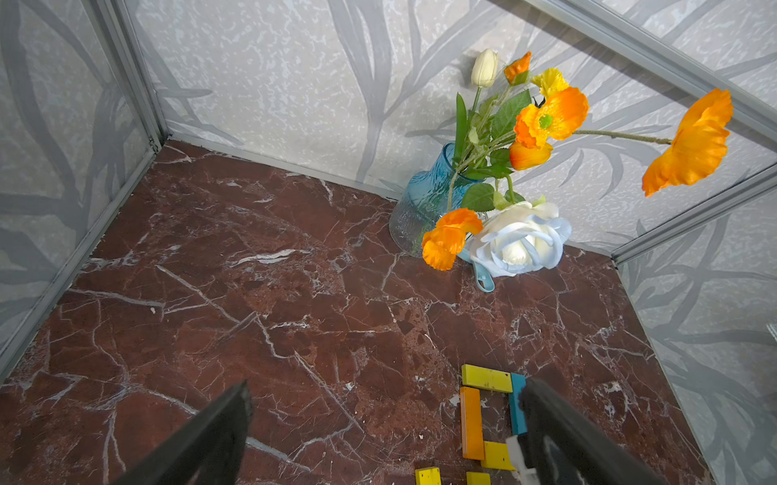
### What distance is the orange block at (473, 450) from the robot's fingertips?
39.9 centimetres

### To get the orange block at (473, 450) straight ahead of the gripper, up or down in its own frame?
down

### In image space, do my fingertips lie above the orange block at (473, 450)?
yes

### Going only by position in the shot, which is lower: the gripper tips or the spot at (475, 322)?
the gripper tips

